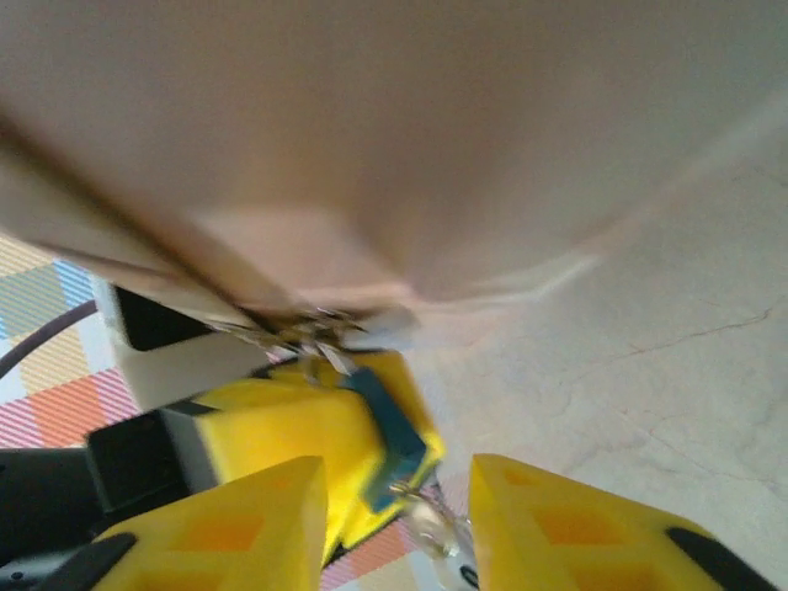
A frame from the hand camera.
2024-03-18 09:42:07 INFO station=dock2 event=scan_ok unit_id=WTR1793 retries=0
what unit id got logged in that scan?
the logged unit id is WTR1793.

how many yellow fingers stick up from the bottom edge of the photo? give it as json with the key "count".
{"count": 2}

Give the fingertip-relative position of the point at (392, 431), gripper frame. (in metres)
0.001 m to the left; 0.003 m up; 0.010 m forward.

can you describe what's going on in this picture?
a blurry pale beige surface fills the top of the view, with yellow gripper fingers poking in at the bottom. between them there's another yellow and black gripper-like part with a dark blue piece and some shiny metal bits by it. a colorful checked cloth shows on the left and a pale, cracked-looking surface on the right.

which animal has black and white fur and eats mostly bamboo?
the giant panda

